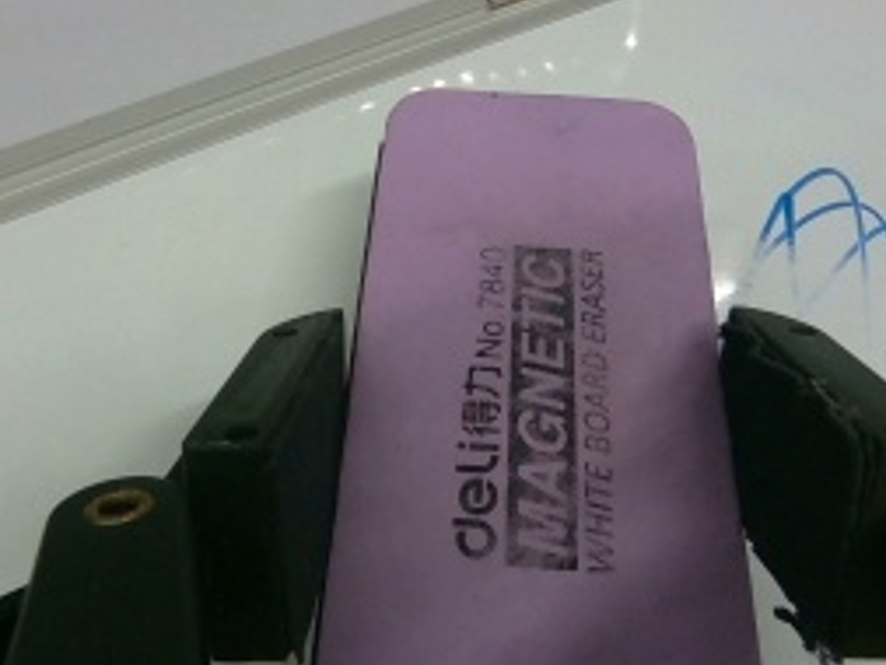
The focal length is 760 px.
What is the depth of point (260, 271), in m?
0.140
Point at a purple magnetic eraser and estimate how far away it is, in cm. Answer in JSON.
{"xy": [537, 635], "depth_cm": 7.5}
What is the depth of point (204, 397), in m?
0.128
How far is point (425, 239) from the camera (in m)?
0.095
